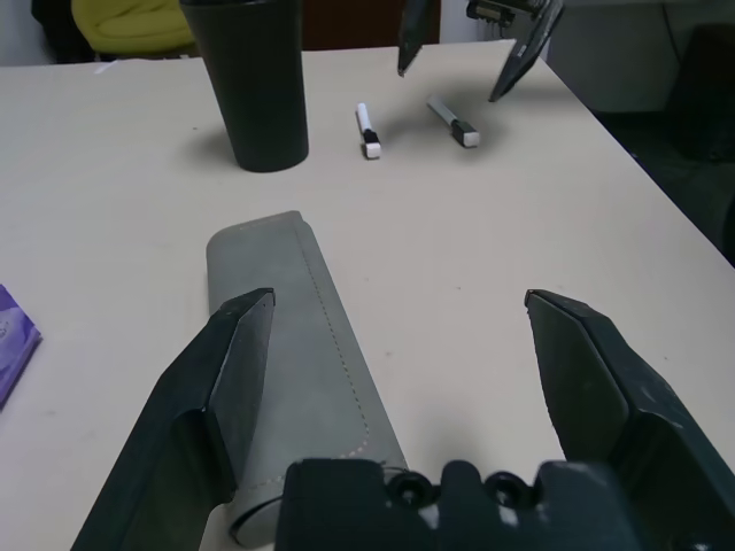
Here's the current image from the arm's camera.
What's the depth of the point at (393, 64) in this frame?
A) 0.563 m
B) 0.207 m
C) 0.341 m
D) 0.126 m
A

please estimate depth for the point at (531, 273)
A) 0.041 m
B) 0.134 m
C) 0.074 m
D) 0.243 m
D

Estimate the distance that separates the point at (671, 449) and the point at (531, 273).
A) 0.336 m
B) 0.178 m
B

